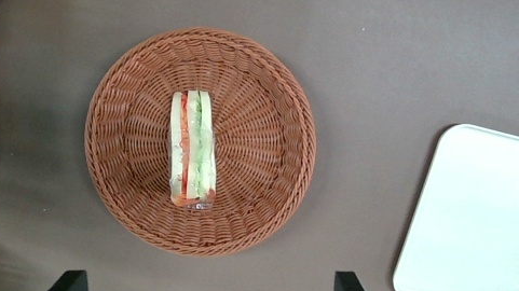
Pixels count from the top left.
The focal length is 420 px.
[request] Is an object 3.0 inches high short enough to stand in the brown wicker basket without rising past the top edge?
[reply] no
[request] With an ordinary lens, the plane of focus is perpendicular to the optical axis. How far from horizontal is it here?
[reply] 10°
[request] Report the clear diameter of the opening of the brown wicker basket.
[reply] 10.9 inches
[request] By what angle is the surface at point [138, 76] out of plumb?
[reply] 36°
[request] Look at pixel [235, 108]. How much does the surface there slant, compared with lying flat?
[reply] 1°
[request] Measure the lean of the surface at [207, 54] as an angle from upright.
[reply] 50°
